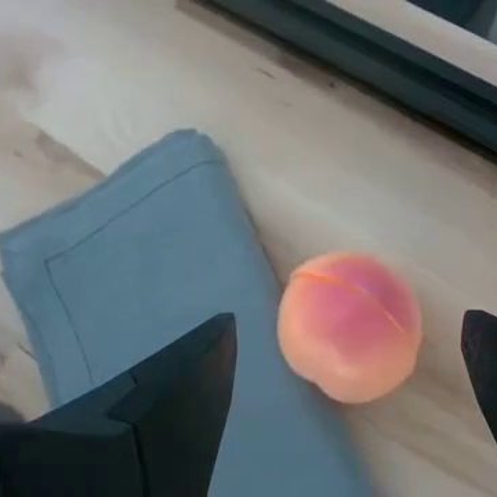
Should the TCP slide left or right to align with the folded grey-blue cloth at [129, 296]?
left

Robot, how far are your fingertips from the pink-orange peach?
39mm

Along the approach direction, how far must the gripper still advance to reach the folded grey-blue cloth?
79mm

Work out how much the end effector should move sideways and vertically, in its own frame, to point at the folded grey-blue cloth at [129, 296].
left 89mm, down 32mm

